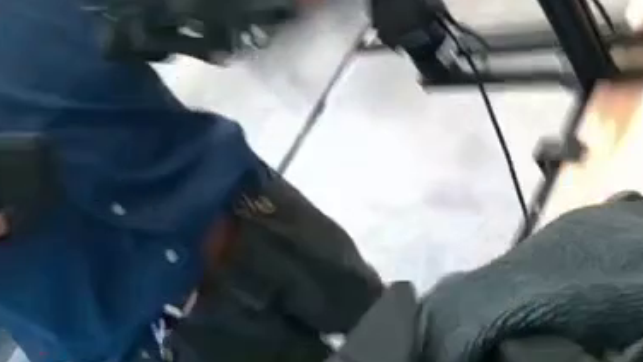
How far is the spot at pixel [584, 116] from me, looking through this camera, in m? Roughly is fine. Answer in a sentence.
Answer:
Measured from the camera, the spot at pixel [584, 116] is 0.62 metres away.
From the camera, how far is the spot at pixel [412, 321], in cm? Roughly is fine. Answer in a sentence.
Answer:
Along the camera's viewing axis, the spot at pixel [412, 321] is 8 centimetres out.
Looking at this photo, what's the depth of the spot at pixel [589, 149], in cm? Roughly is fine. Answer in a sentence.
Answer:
The z-distance from the camera to the spot at pixel [589, 149] is 59 centimetres.
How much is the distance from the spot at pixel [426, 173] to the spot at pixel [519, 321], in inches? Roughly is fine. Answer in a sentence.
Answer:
A string stretched from the spot at pixel [426, 173] to the spot at pixel [519, 321] would measure 79 inches.
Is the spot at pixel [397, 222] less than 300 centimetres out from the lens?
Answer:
Yes.
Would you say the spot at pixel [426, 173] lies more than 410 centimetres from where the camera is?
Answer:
No.
